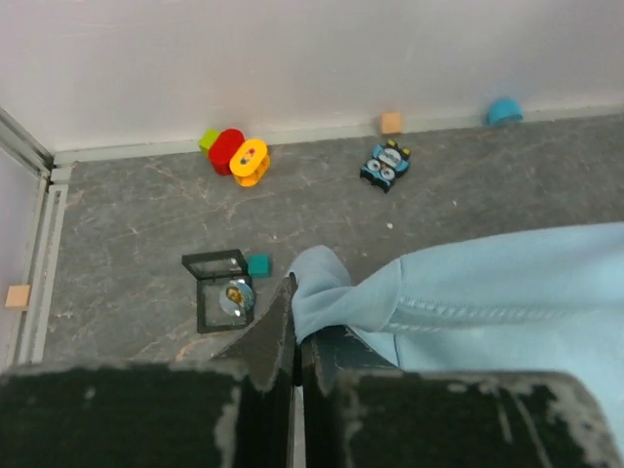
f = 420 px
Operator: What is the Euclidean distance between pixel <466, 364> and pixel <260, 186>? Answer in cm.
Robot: Around 46.3 centimetres.
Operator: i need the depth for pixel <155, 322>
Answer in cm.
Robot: Somewhere near 53.7 centimetres.
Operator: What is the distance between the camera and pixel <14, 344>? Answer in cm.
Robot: About 55.8 centimetres from the camera.
